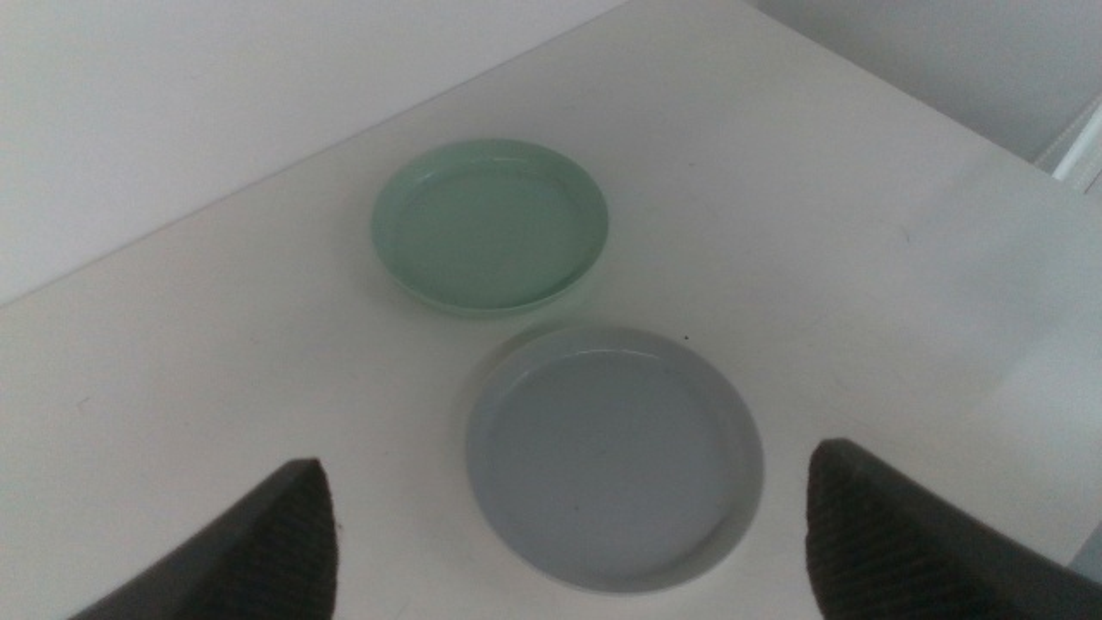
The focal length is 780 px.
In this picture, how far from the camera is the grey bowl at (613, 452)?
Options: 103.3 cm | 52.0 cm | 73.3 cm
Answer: 52.0 cm
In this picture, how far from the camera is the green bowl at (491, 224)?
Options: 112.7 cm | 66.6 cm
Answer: 66.6 cm
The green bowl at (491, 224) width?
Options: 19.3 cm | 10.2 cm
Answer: 19.3 cm
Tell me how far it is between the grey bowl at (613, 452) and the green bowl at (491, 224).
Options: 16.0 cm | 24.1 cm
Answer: 24.1 cm
